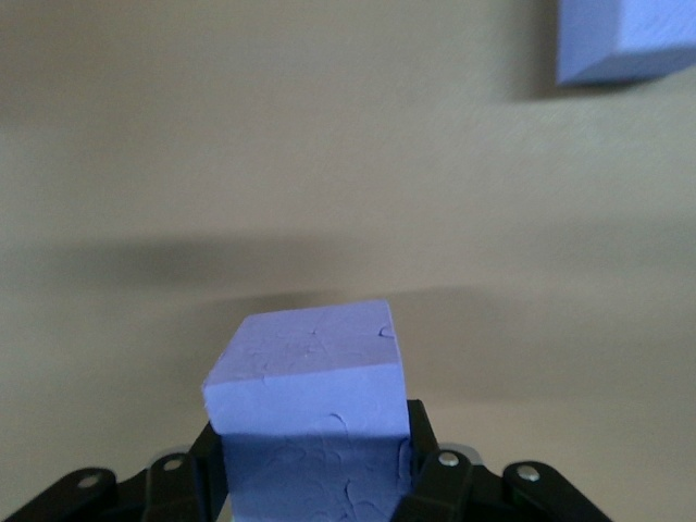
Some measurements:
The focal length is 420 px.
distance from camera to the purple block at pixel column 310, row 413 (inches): 5
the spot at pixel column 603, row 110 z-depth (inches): 9
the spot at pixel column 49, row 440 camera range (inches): 11
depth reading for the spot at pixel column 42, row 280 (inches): 11
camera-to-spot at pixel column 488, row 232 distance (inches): 10
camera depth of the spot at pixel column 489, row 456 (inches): 11
